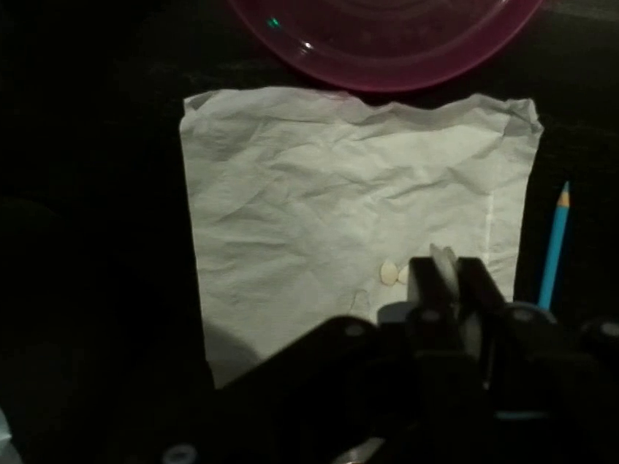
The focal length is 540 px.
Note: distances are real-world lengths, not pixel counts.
Question: How far does the point at (x=598, y=163) sit from the point at (x=144, y=455)? No need to be exact. Answer in a sentence.
Answer: In the real scene, the point at (x=144, y=455) and the point at (x=598, y=163) are separated by 30 centimetres, point to point.

Question: What's the depth of the point at (x=221, y=276) in this frame? No need to be exact. Answer in a sentence.
Answer: The z-distance from the camera to the point at (x=221, y=276) is 35 centimetres.

Question: Find the real distance, not the image one, between the point at (x=221, y=276) and the point at (x=424, y=35). No need to be exact. Answer in a sentence.
Answer: The point at (x=221, y=276) and the point at (x=424, y=35) are 19 centimetres apart.

Question: Depth reading at the point at (x=346, y=300)? No need to be exact. Answer in a sentence.
Answer: Relative to the camera, the point at (x=346, y=300) sits at a depth of 34 centimetres.

Question: Say which is more distant from the camera: the point at (x=598, y=163) or the point at (x=227, y=343). Answer in a sentence.
Answer: Checking the point at (x=598, y=163) against the point at (x=227, y=343), the farther from the camera turns out to be the point at (x=227, y=343).

Question: Camera distance of the point at (x=427, y=203)? No need to be exact. Answer in a sentence.
Answer: The depth at the point at (x=427, y=203) is 32 centimetres.

Question: Between the point at (x=346, y=300) and the point at (x=227, y=343), how far is it? No need to be exact. Answer in a sentence.
Answer: The real-world distance between the point at (x=227, y=343) and the point at (x=346, y=300) is approximately 9 centimetres.

